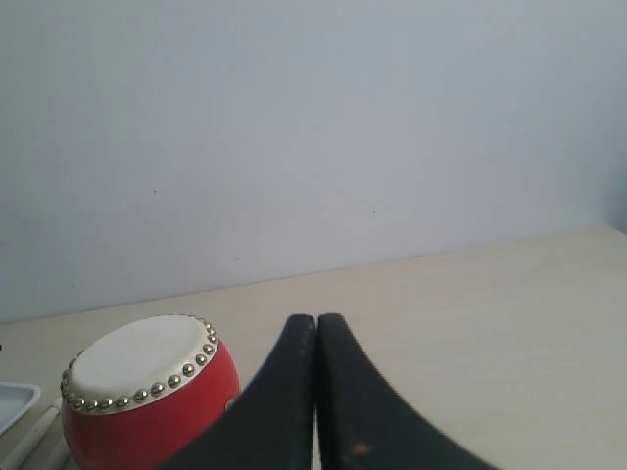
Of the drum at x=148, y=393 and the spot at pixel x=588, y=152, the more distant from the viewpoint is the spot at pixel x=588, y=152.
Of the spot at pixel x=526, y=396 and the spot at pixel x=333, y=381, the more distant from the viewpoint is the spot at pixel x=526, y=396.
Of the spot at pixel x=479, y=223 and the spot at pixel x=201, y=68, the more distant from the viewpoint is the spot at pixel x=479, y=223.
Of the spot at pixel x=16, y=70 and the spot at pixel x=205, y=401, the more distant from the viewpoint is the spot at pixel x=16, y=70.
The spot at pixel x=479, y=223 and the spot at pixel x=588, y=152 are 16.5 cm apart.
